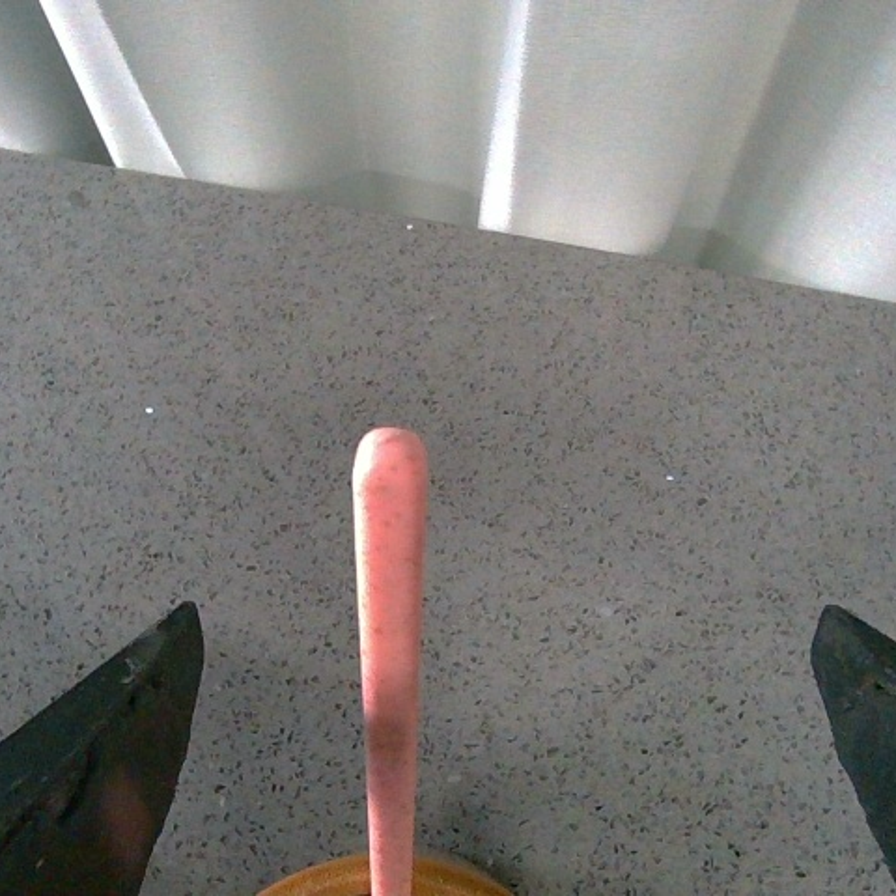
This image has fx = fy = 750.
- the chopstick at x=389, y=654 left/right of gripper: left
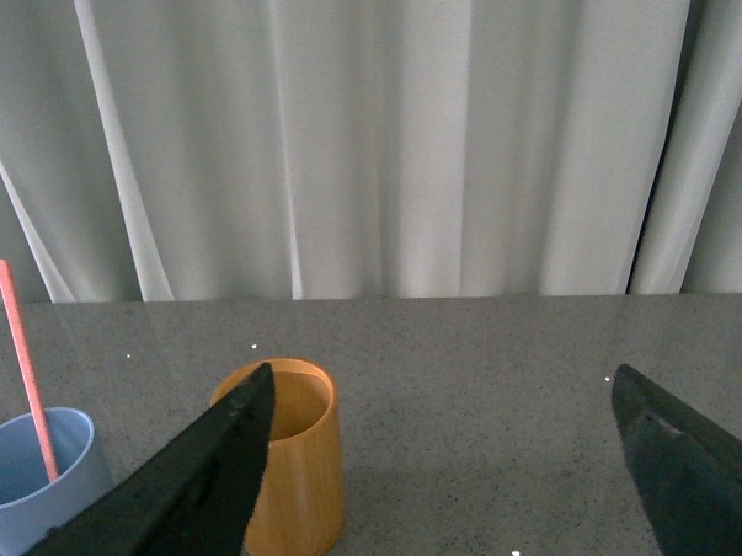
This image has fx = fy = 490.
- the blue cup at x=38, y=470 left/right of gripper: left
